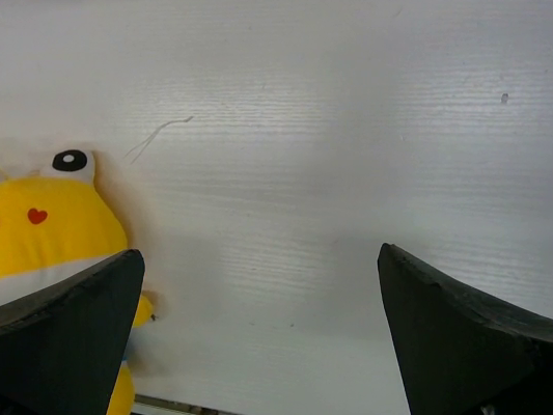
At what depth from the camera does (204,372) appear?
1.050 feet

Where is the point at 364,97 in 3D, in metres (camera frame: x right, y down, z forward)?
(0.057, -0.071, 0.262)

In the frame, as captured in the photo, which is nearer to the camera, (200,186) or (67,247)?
(67,247)

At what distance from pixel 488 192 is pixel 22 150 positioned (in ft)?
1.159

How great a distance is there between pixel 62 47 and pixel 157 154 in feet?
0.375

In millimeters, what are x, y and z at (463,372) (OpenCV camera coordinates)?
(38, 34, 84)

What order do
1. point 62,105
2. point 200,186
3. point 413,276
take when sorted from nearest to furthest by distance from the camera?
1. point 413,276
2. point 200,186
3. point 62,105

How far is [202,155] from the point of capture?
0.970 feet

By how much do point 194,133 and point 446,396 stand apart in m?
0.245

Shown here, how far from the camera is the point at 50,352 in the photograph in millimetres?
88

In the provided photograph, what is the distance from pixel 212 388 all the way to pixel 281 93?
0.229 metres

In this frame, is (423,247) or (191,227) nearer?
(423,247)

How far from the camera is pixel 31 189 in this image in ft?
0.868

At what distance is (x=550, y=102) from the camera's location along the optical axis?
237 millimetres

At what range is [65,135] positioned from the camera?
0.322 meters

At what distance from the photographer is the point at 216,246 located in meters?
0.302

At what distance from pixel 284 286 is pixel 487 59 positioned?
7.66 inches

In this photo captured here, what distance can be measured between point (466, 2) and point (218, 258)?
0.232 m

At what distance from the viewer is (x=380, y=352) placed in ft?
0.927

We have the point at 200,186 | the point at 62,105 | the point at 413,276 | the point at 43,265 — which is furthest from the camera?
the point at 62,105

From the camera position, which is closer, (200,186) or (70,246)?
(70,246)

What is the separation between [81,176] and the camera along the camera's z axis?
0.959 feet

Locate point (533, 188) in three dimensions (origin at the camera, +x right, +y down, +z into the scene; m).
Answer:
(0.154, -0.012, 0.245)
